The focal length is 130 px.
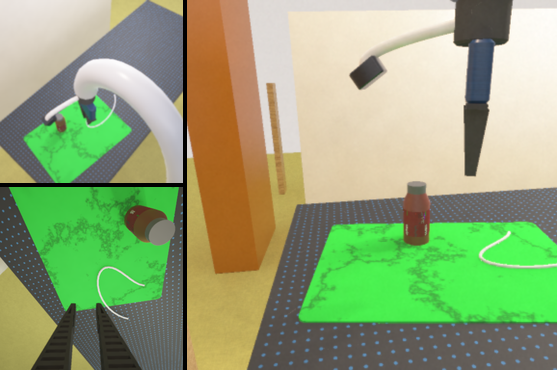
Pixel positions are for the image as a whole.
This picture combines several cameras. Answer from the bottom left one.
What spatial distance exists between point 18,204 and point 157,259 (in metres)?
0.29

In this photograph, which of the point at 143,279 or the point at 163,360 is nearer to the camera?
the point at 143,279

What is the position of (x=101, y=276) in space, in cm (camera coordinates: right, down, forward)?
(2.4, -0.5, 30.3)

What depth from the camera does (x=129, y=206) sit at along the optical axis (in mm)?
222

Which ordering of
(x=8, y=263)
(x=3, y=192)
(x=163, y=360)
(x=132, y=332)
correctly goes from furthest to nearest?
(x=163, y=360) → (x=132, y=332) → (x=8, y=263) → (x=3, y=192)

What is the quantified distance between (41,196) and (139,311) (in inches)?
14.51

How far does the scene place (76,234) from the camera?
9.71 inches

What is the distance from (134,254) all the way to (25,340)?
1.94 meters

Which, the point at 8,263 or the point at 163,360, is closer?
the point at 8,263

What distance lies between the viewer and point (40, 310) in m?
1.36

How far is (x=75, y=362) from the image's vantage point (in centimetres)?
207.7

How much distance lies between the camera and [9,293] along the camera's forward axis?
1.22 meters

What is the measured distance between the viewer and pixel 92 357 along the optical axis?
0.54m

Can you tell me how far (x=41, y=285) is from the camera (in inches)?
12.50

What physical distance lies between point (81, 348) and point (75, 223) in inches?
17.90

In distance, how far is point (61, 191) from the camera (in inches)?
8.12

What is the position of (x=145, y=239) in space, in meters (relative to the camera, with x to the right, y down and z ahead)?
(0.073, -0.053, 0.174)

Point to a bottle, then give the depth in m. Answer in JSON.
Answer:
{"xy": [149, 225], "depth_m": 0.156}
